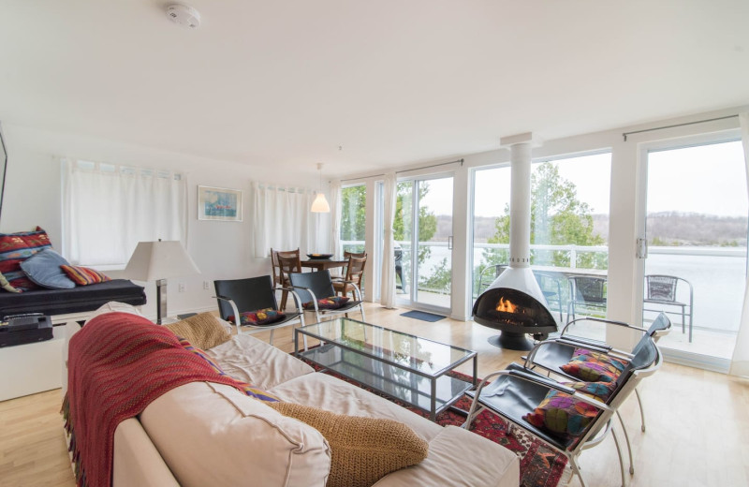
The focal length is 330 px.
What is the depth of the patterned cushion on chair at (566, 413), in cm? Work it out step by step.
Endpoints: (524, 417), (599, 410)
Actual size ≈ 32.6 cm
Size in pixels = √((599 − 524)² + (417 − 410)²) = 75 px
Depth = focal length × actual size / size in pixels = 330 × 32.6 / 75 = 143.4 cm
